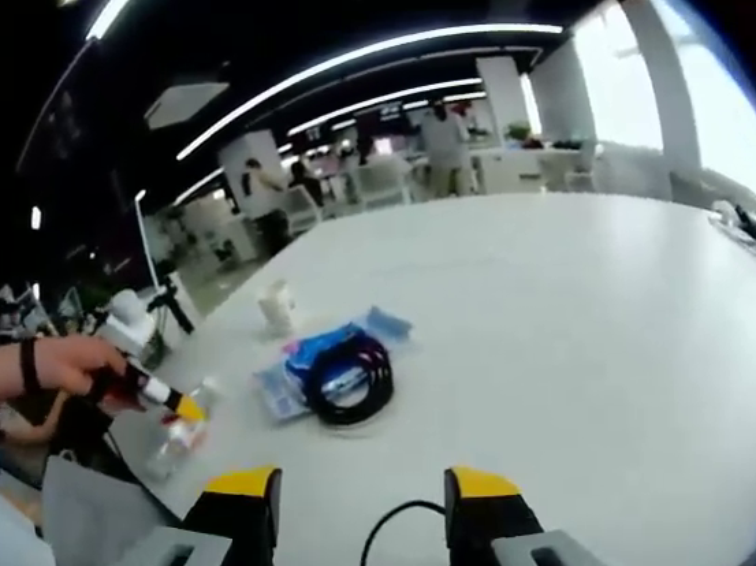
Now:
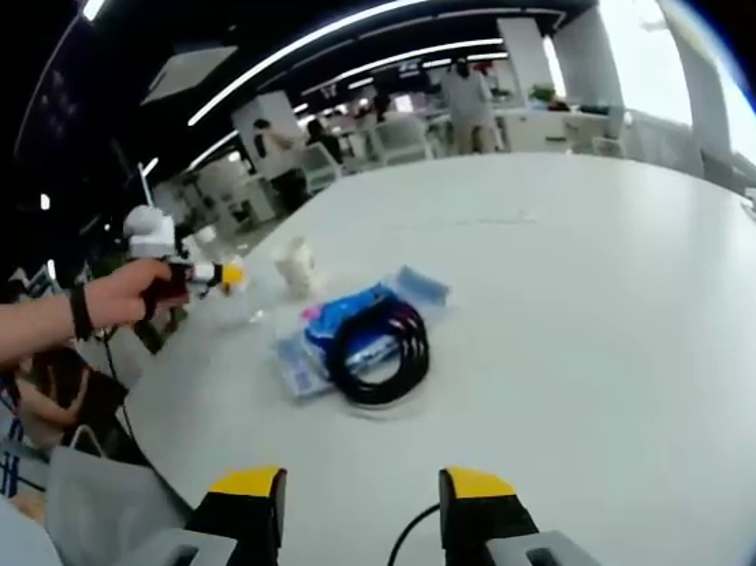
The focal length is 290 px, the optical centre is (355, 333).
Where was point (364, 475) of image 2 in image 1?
[337, 484]
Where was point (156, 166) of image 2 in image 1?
[143, 198]
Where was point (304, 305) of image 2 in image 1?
[284, 341]
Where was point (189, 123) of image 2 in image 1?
[178, 157]
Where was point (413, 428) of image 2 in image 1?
[380, 444]
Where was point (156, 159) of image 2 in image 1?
[144, 191]
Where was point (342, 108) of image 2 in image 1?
[325, 150]
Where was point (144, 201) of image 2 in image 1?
[138, 235]
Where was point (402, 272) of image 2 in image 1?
[371, 312]
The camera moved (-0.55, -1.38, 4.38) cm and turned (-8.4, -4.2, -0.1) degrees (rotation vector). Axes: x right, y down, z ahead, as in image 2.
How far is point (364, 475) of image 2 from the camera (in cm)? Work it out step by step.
Match in image 1: (337, 484)
Lens distortion: too large to triangulate
Estimated depth ≈ 22.7 cm
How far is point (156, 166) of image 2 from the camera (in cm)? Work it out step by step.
Match in image 1: (143, 198)
Lens distortion: too large to triangulate
Estimated depth ≈ 374.5 cm
